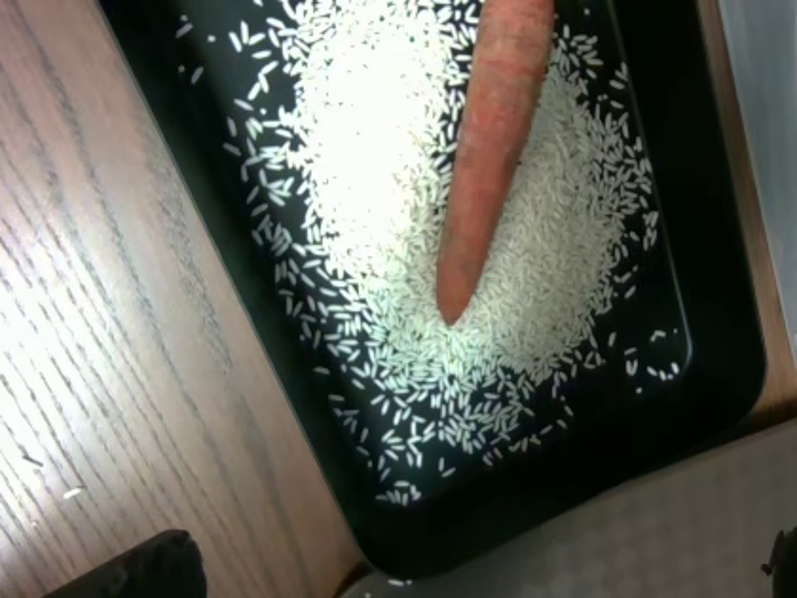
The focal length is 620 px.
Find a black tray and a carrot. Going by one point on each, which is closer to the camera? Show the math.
Black tray: pixel (638, 429), depth ≈ 29.3 cm
Carrot: pixel (511, 56), depth ≈ 21.5 cm
Comparison: 21.5 < 29.3
Answer: carrot
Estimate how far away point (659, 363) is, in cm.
29.8
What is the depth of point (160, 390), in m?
0.237
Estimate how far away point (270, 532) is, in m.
0.263
